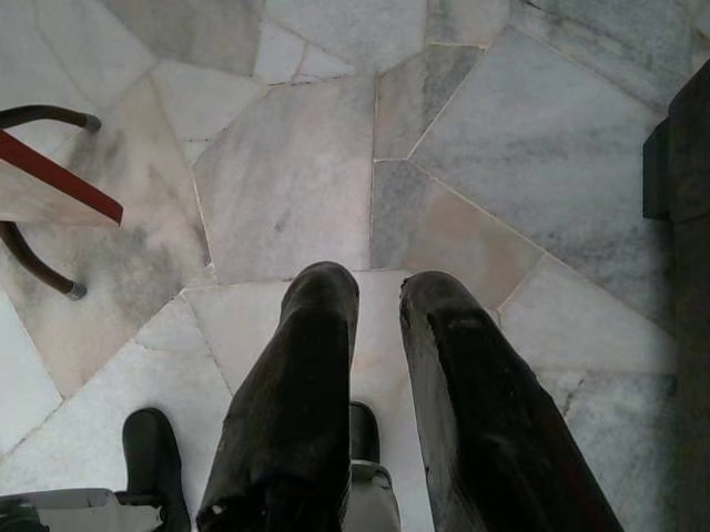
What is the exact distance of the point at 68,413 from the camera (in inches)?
25.43

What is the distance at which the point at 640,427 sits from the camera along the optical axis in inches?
24.33

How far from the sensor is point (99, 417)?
25.32 inches

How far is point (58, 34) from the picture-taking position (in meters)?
0.746

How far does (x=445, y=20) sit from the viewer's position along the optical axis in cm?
72.0

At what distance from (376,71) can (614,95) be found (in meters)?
0.376

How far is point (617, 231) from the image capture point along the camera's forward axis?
2.160 ft

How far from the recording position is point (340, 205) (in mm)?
679

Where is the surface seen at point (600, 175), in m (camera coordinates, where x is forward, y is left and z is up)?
(0.672, -0.376, 0.128)

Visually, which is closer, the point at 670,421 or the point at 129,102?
the point at 670,421

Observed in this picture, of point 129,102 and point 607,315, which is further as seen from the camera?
point 129,102

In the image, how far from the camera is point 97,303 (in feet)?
2.199

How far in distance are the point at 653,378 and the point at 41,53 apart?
1090 mm

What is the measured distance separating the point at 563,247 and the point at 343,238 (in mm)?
328

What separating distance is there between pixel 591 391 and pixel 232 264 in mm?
556

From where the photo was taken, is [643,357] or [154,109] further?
[154,109]

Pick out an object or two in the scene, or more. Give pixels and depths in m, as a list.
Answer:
- tiled floor (310,187): 0.686 m

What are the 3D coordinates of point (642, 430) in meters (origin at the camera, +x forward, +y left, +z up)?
(0.617, -0.405, -0.241)
